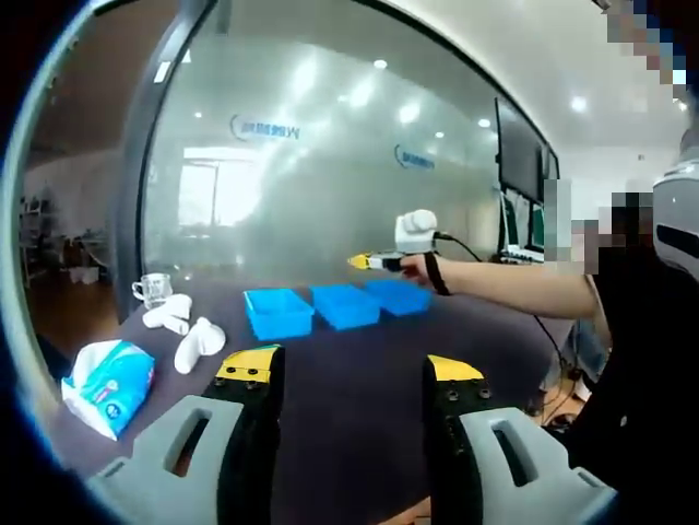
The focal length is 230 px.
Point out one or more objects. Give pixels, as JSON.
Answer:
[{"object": "glass cup", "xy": [153, 290]}, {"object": "tissue pack", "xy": [107, 384]}, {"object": "frosted glass wall", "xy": [328, 165]}]

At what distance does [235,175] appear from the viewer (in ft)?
2.027

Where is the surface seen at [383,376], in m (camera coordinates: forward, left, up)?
(0.304, -0.041, -0.179)

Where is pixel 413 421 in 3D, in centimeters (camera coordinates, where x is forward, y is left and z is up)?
(21.0, -6.6, -19.2)

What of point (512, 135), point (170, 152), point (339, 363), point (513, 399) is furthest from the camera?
point (512, 135)

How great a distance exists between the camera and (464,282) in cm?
34.4

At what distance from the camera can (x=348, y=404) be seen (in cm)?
24.3

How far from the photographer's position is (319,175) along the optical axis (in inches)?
29.65

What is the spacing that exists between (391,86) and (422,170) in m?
0.417

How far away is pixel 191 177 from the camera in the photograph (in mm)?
549

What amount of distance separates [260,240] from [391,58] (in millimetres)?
1017

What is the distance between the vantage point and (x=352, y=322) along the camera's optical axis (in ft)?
1.535

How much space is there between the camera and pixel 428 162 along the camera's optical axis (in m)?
0.987

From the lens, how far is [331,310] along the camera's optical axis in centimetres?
45.4

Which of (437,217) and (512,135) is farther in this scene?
(437,217)

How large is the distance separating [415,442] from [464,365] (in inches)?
6.76

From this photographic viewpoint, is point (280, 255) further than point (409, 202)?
No

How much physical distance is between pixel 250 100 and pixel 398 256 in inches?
27.17
